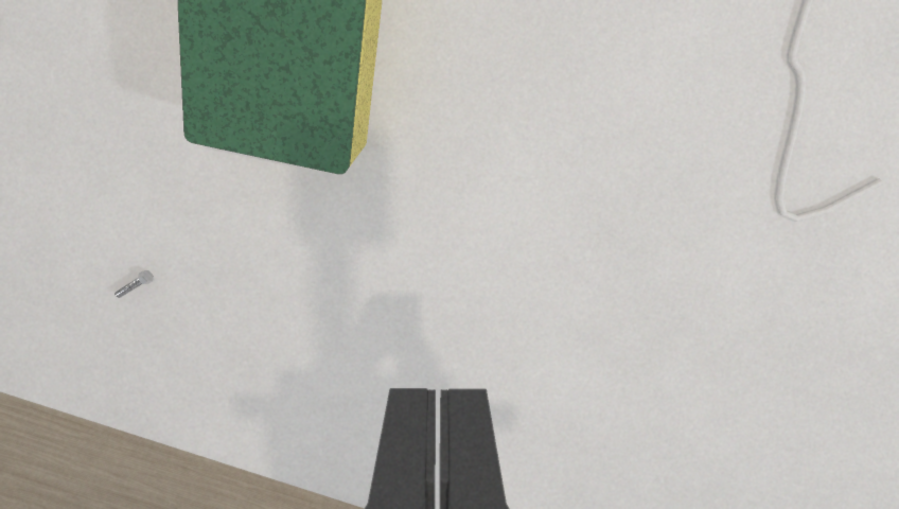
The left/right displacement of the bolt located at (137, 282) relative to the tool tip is 6.2 inches left.
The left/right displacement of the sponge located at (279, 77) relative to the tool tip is 2.3 inches left.
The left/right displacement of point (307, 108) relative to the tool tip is 1.9 inches left.
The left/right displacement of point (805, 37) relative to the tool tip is 5.3 inches right.
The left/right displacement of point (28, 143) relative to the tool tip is 7.7 inches left.
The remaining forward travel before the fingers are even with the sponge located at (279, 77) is 5.1 inches.
